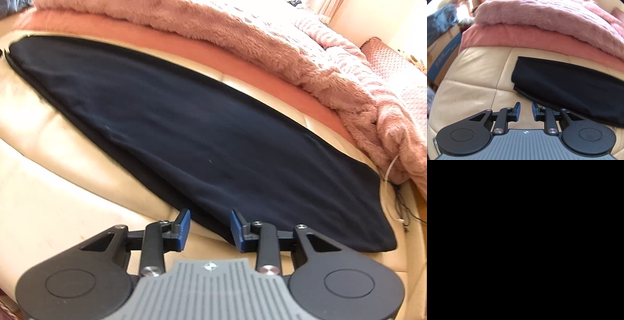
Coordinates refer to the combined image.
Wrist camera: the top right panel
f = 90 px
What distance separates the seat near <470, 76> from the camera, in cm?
22.0 centimeters

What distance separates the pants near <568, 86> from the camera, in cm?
20.1 centimeters

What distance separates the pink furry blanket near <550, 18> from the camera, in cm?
23.6 centimeters

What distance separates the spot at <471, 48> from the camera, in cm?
28.5 centimeters

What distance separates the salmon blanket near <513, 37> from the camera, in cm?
28.0 centimeters

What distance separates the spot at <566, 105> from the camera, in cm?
17.4 centimeters

